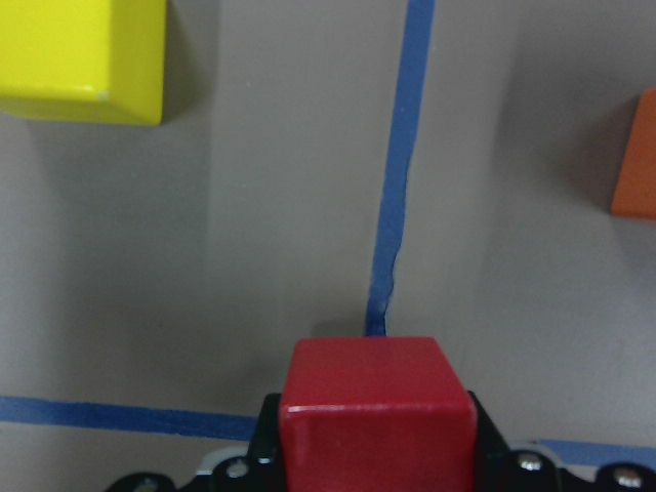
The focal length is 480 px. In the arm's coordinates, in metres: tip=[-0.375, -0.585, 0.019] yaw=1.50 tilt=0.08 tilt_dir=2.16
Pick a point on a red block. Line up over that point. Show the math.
Red block: pixel (379, 412)
Spot straight below the gripper: (367, 418)
Error right in the image ≈ -0.001 m
Error up in the image ≈ 0.019 m
Image right, in the arm's axes = (cos(yaw), sin(yaw)) = (cos(1.50), sin(1.50)) = (0.071, 0.997)
Image up, in the arm's axes = (-sin(yaw), cos(yaw)) = (-0.997, 0.071)
Move = error right · image right + error up · image up = -0.001 · (0.071, 0.997) + 0.019 · (-0.997, 0.071) = (-0.019, 0.000) m
New position = tip + move = (-0.375, -0.585) + (-0.019, 0.000) = (-0.394, -0.585) m
Distance to move = √((-0.019)² + 0.000²) = 0.019 m
Lined up before moving (within 0.02 m)? 0.019 < 0.02, so yes
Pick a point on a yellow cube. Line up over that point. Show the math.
Yellow cube: pixel (83, 60)
Spot straight below the gripper: (367, 418)
Error right in the image ≈ -0.073 m
Error up in the image ≈ 0.109 m
Image right, in the arm's axes = (cos(yaw), sin(yaw)) = (cos(1.50), sin(1.50)) = (0.071, 0.997)
Image up, in the arm's axes = (-sin(yaw), cos(yaw)) = (-0.997, 0.071)
Move = error right · image right + error up · image up = -0.073 · (0.071, 0.997) + 0.109 · (-0.997, 0.071) = (-0.114, -0.065) m
New position = tip + move = (-0.375, -0.585) + (-0.114, -0.065) = (-0.489, -0.650) m
Distance to move = √((-0.114)² + (-0.065)²) = 0.131 m
Lined up before moving (within 0.02 m)? 0.131 ≥ 0.02, so no
